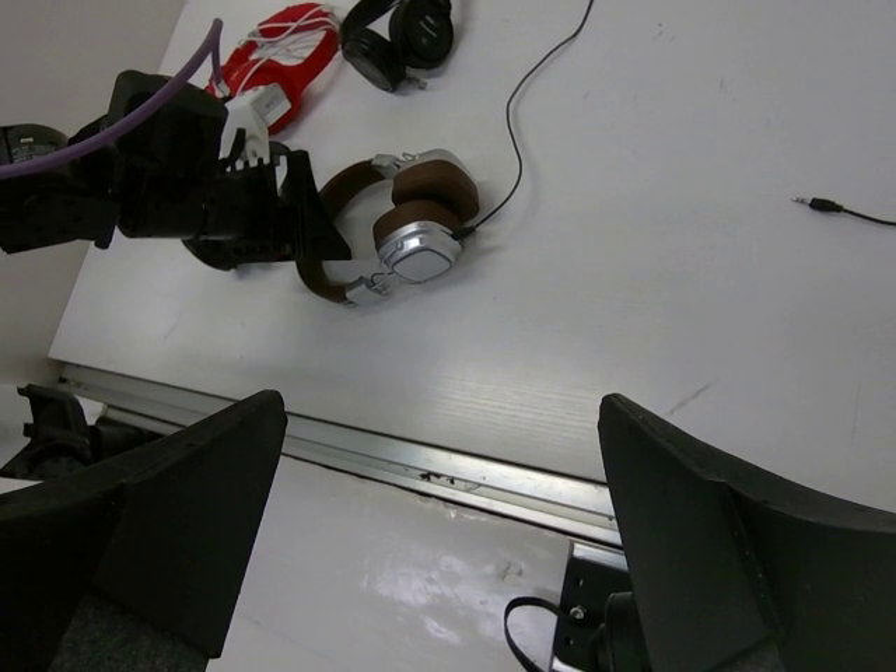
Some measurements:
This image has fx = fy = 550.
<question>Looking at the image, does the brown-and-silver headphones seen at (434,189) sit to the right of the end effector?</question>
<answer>no</answer>
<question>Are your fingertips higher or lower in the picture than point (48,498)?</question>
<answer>higher</answer>
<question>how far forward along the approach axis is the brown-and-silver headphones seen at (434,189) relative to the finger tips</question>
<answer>12.8 inches</answer>
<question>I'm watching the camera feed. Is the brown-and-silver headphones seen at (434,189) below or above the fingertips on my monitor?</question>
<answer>above</answer>
